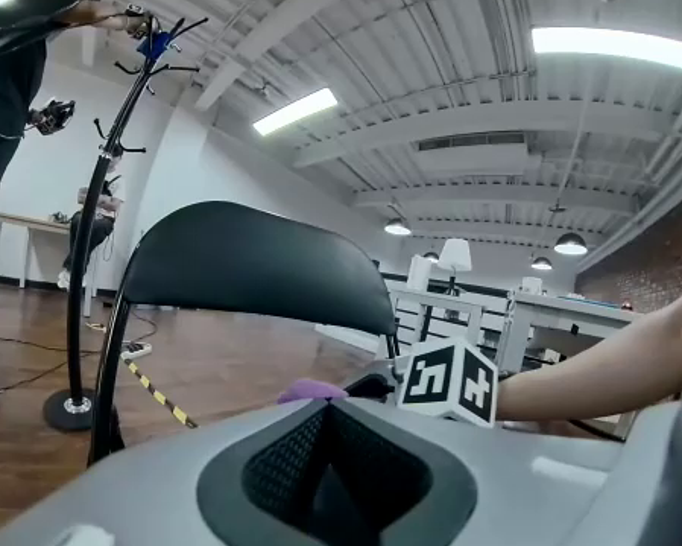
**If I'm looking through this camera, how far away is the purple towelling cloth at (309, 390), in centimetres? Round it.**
26 cm.

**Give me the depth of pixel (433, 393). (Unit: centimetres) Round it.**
17 cm.

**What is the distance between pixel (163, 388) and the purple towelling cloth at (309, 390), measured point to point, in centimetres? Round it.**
113 cm.

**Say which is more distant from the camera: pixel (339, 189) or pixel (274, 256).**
Pixel (339, 189).

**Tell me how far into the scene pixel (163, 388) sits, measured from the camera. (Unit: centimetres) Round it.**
87 cm.

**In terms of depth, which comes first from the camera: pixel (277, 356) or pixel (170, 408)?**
Pixel (170, 408).

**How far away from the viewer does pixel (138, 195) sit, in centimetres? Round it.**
210 cm.

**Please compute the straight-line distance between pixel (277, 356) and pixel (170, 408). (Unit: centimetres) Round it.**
108 cm.

